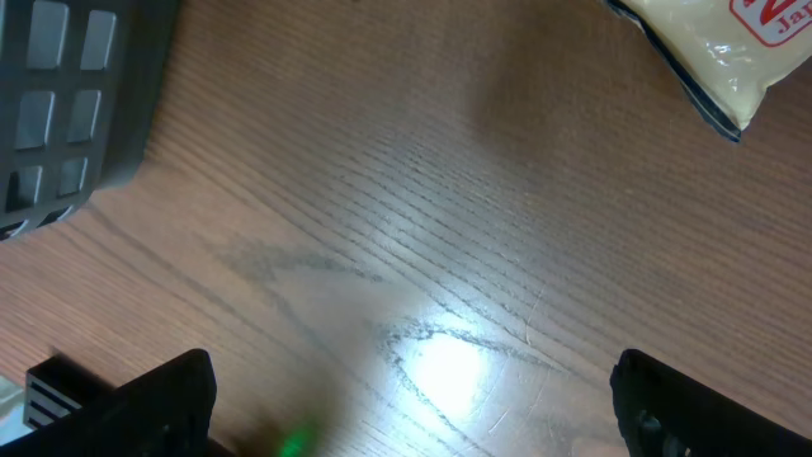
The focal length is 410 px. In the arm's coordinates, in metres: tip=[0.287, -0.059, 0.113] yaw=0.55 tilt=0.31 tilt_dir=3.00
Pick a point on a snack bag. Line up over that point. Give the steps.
Snack bag: pixel (733, 43)
Spot straight below the gripper: (464, 235)
Offset right in the picture ≈ 0.087 m
Offset up in the picture ≈ 0.081 m
Picture right, in the arm's axes = (cos(yaw), sin(yaw)) = (cos(0.55), sin(0.55)) = (0.853, 0.523)
Picture up, in the arm's axes = (-sin(yaw), cos(yaw)) = (-0.523, 0.853)
Move = offset right * picture right + offset up * picture up = 0.087 * (0.853, 0.523) + 0.081 * (-0.523, 0.853) = (0.032, 0.115) m
New position = tip + move = (0.287, -0.059) + (0.032, 0.115) = (0.319, 0.056) m
Distance to move = sqrt(0.032^2 + 0.115^2) = 0.119 m
Lined up to begin with (within 0.02 m)? 0.119 >= 0.02, so no
